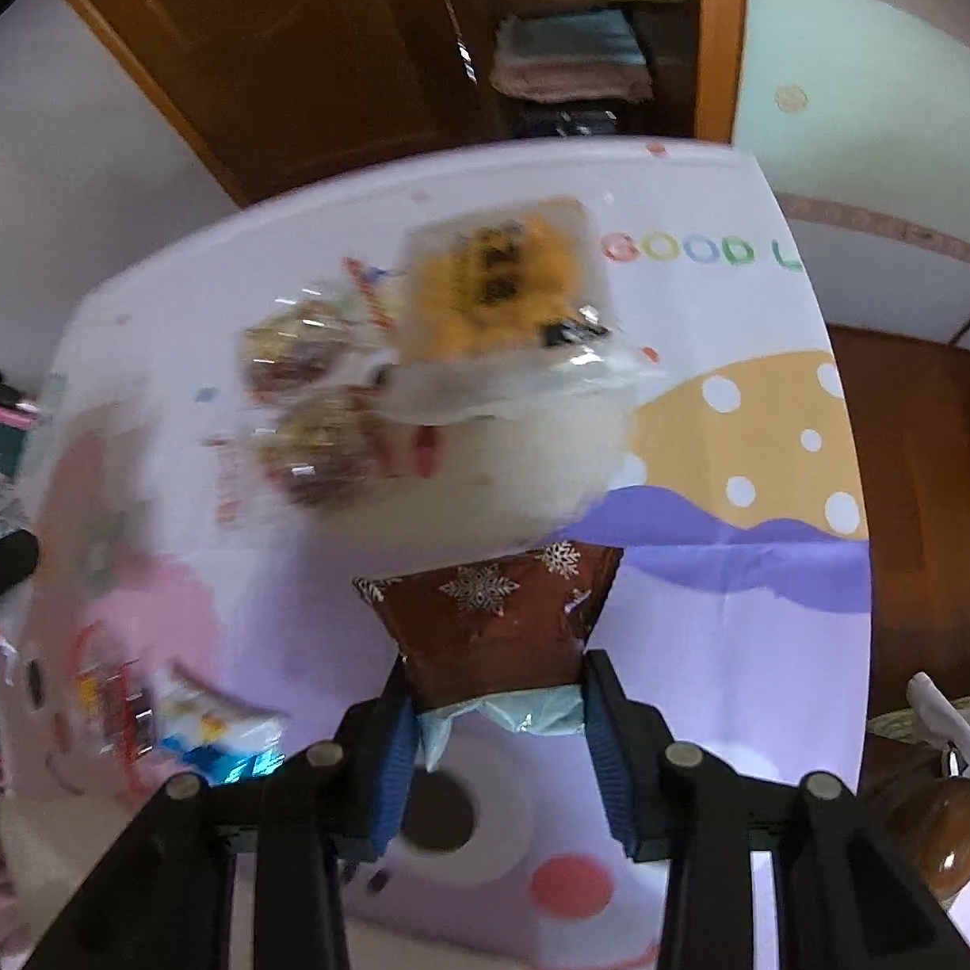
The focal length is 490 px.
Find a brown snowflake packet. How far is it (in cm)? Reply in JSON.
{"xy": [510, 621], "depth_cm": 11.0}
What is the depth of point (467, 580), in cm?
11.4
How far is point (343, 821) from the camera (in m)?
0.065
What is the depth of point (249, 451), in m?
0.229
